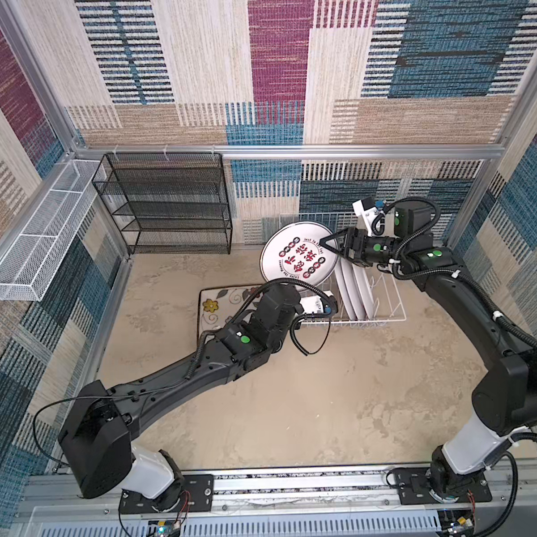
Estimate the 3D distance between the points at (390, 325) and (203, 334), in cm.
65.3
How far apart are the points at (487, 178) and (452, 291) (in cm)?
68.0
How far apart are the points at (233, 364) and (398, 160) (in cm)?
82.0
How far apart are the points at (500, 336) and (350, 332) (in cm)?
53.4
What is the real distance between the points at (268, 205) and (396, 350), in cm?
60.6
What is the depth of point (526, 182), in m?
0.884
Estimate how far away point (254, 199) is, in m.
1.125
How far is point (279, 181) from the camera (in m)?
1.074
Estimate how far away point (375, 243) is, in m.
0.704
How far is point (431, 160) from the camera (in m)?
1.019
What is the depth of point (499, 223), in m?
1.002
